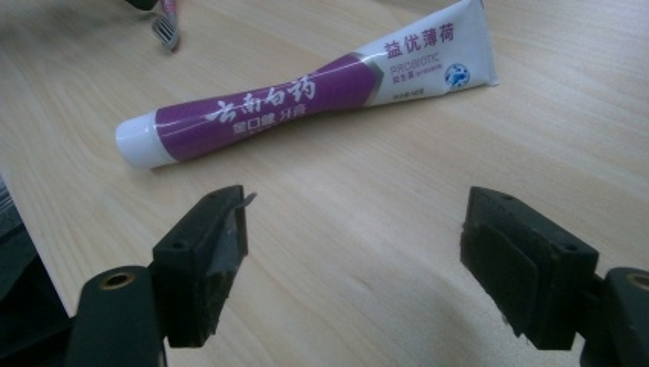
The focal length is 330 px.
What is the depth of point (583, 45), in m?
0.186
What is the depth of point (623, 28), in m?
0.187
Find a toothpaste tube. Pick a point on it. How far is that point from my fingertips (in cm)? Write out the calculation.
Where the fingertips would meet: pixel (350, 202), depth ≈ 11.2 cm
Toothpaste tube: pixel (429, 60), depth ≈ 16.8 cm
Ahead = object depth − fingertip depth = 16.8 − 11.2 = 5.6 cm
Right of the fingertips ≈ 4.4 cm
Down from the fingertips ≈ -6.9 cm
Distance = √(ahead² + right² + down²) = √(5.6² + 4.4² + (-6.9)²) = 9.9 cm
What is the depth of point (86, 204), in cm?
18.3
